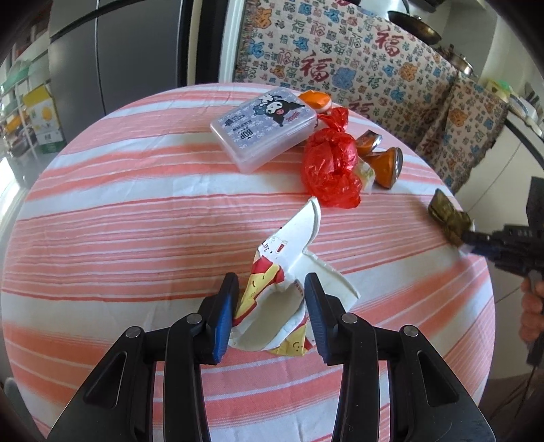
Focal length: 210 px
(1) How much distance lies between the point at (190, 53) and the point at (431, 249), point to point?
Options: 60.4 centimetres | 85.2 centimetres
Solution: 85.2 centimetres
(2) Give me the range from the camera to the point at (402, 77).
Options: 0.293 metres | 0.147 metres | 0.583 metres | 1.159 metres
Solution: 0.583 metres
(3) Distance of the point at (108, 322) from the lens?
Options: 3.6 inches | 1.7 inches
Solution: 3.6 inches
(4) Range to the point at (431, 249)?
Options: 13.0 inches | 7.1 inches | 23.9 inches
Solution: 7.1 inches
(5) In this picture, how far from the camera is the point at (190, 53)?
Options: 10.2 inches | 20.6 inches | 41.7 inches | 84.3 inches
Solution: 20.6 inches
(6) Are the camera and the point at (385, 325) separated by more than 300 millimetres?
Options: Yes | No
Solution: No
